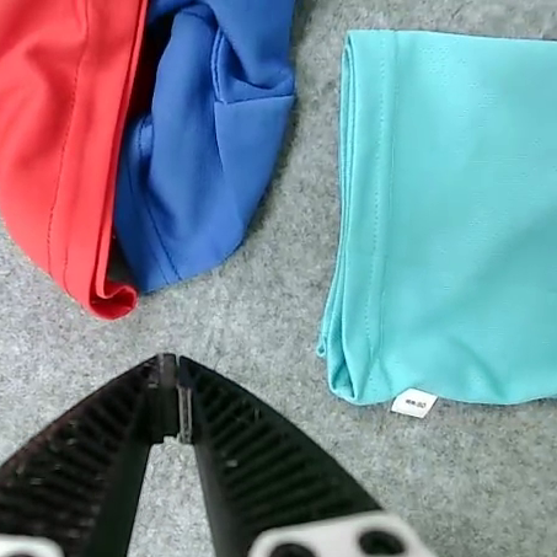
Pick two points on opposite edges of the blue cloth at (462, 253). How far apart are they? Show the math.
True span ~ 14.0 cm
Opposite edges: (462, 36), (462, 400)
Span in the image = 400 - 36 = 364 px
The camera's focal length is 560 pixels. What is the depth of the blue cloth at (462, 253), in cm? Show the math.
Depth = focal length * true span / span in the image = 560 * 14.0 / 364 = 21.5 cm
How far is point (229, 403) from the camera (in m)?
0.113
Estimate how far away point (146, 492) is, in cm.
26.2
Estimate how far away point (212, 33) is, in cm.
20.3
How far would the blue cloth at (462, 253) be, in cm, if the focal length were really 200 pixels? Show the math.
Depth = focal length * true span / span in the image = 200 * 14.0 / 364 = 7.7 cm
